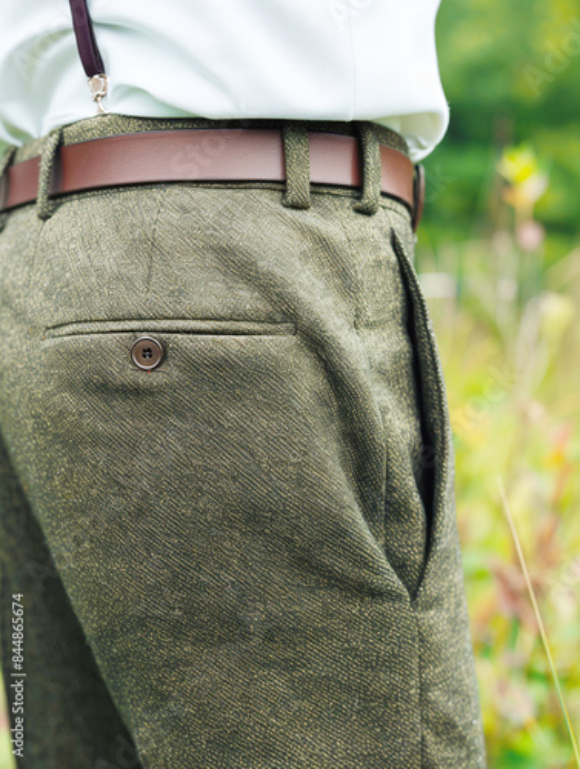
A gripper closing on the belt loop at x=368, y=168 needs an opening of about 1.0 cm.
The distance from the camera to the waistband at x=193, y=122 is 62.0 cm.
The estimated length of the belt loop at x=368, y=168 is 5.1 cm.
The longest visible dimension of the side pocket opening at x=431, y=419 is 20.6 cm.
